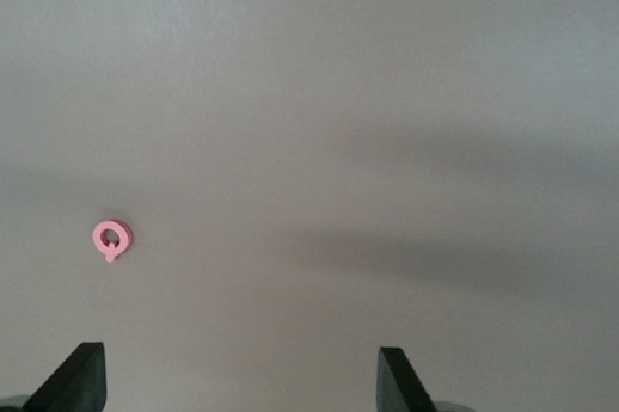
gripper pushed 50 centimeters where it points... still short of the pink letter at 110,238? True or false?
False.
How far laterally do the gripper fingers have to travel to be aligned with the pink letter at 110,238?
That's 0.135 meters left.
